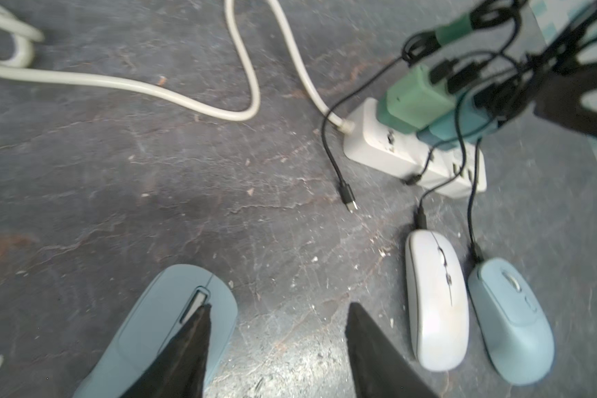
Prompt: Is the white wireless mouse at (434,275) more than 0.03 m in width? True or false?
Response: True

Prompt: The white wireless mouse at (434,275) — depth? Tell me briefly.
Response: 0.200 m.

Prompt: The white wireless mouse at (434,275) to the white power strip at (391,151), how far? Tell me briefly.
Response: ~0.107 m

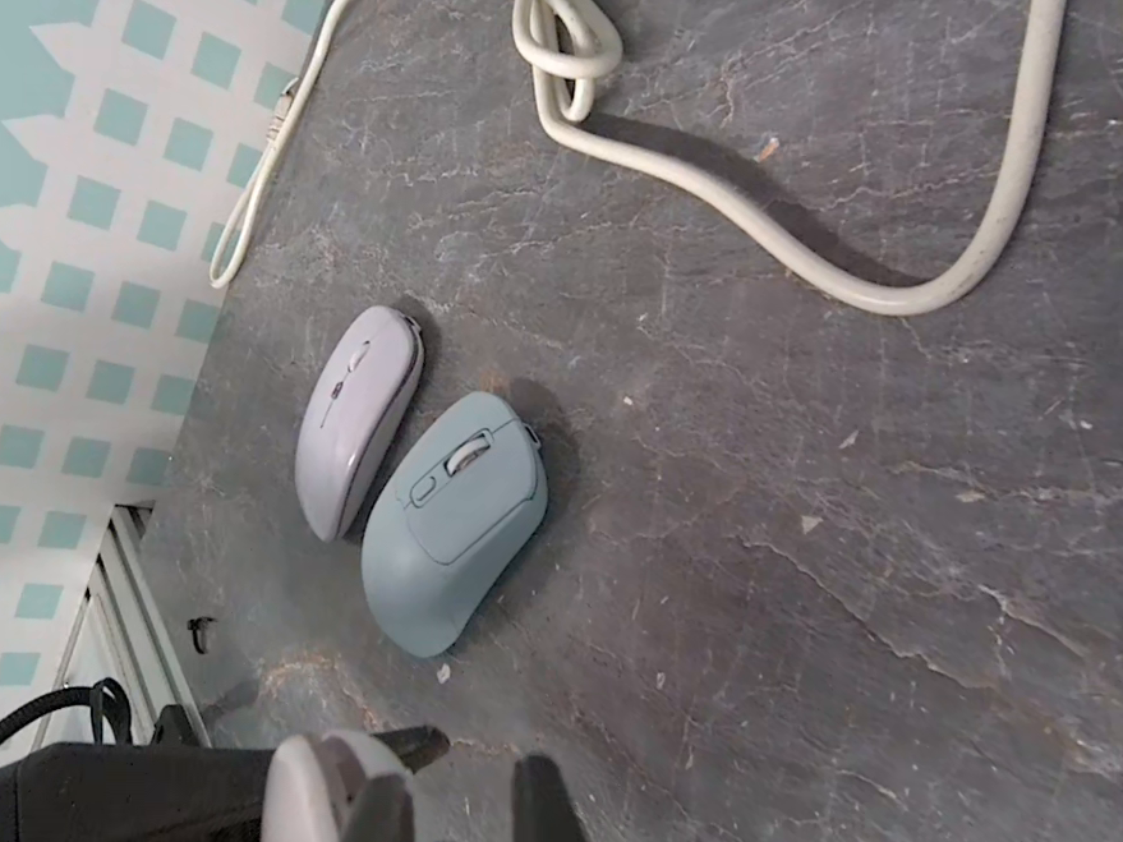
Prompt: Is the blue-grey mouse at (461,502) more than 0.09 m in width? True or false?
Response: False

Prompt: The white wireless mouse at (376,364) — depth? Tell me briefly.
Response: 0.400 m.

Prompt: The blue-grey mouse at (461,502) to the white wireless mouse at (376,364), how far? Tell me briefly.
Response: ~0.102 m

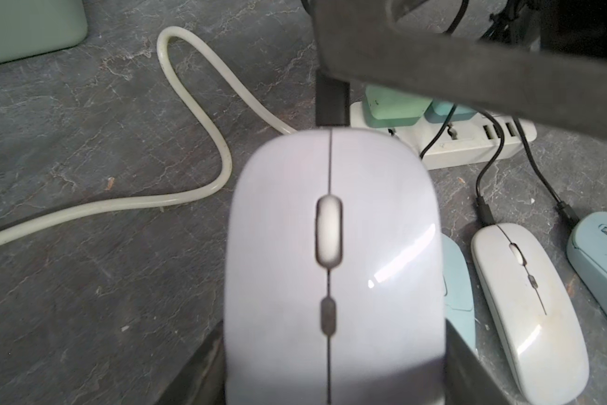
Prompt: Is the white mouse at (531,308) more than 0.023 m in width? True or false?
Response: True

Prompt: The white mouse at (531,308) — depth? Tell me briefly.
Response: 0.205 m.

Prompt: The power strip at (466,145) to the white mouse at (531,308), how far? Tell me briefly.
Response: ~0.112 m

